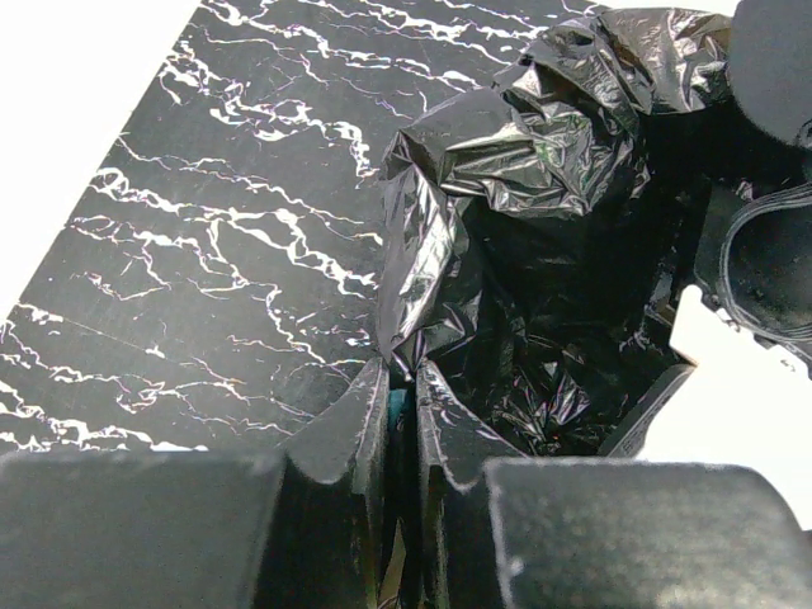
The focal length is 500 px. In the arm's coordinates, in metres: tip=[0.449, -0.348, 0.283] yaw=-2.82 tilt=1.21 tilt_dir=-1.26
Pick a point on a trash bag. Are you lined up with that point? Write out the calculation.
Trash bag: at (546, 196)
Going straight down, the gripper lands at: (401, 373)
Gap right in the picture ≈ 0.044 m
Gap up in the picture ≈ 0.053 m
Picture right, in the arm's axes = (cos(yaw), sin(yaw)) = (cos(-2.82), sin(-2.82)) = (-0.949, -0.316)
Picture up, in the arm's axes = (-sin(yaw), cos(yaw)) = (0.316, -0.949)
Move = gap right * picture right + gap up * picture up = 0.044 * (-0.949, -0.316) + 0.053 * (0.316, -0.949) = (-0.025, -0.064) m
New position = tip + move = (0.449, -0.348) + (-0.025, -0.064) = (0.424, -0.412) m
Distance to move = sqrt((-0.025)^2 + (-0.064)^2) = 0.069 m
Lined up (within 0.02 m)? 0.069 >= 0.02, so no
